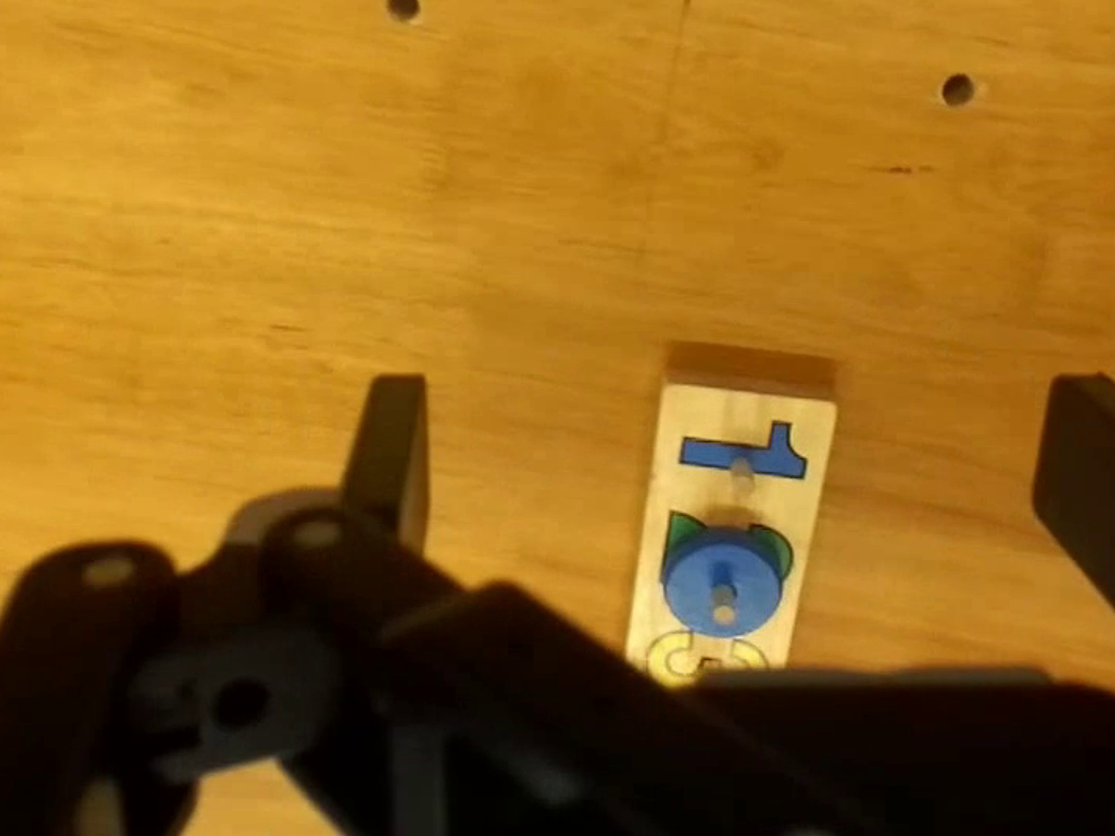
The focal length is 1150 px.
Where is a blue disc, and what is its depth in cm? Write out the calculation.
Pixel: (725, 587)
Endpoints: (671, 609), (769, 560)
Apparent size = √((769 - 671)² + (609 - 560)²) = 110 px
Physical size ≈ 3.6 cm
Depth = focal length · physical size / apparent size = 1150 · 3.6 / 110 = 37.6 cm
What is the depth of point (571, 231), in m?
0.353
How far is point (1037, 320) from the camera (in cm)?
34.6
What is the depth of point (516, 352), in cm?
36.8
